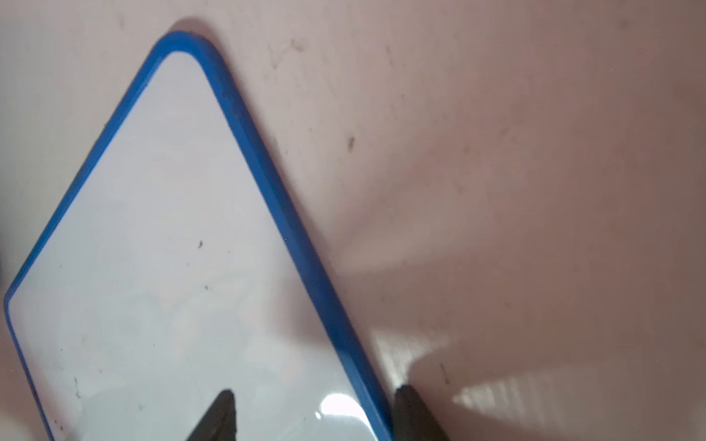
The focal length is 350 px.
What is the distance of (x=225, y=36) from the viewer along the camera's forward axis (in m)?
0.104

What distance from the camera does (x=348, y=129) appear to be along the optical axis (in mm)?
93

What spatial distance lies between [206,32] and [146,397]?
0.163 m

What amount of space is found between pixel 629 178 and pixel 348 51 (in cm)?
6.3

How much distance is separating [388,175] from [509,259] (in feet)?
0.108

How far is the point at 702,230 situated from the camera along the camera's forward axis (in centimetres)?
6.7

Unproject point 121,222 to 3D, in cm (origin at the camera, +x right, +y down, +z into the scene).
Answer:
(-10.5, 0.1, 15.0)

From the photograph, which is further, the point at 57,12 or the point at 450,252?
the point at 57,12

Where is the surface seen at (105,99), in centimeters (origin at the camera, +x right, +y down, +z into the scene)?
(-10.7, -4.9, 14.1)

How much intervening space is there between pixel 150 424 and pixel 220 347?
0.081m

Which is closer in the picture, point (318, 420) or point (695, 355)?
point (695, 355)

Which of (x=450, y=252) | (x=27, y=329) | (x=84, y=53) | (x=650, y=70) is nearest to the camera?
(x=650, y=70)

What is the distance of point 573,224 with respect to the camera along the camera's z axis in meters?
0.076

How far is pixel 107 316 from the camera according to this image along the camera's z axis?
174mm

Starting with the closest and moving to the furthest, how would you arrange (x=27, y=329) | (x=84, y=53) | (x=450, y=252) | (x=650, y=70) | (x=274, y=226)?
1. (x=650, y=70)
2. (x=450, y=252)
3. (x=274, y=226)
4. (x=84, y=53)
5. (x=27, y=329)

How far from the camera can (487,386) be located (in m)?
0.092

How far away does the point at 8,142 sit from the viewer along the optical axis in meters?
0.207

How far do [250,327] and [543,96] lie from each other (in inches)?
4.33

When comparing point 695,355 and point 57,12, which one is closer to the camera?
point 695,355

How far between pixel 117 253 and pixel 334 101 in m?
0.131

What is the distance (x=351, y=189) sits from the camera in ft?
0.317

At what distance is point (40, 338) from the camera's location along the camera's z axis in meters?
0.239

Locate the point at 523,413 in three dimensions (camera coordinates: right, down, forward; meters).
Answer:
(0.039, 0.042, 0.089)
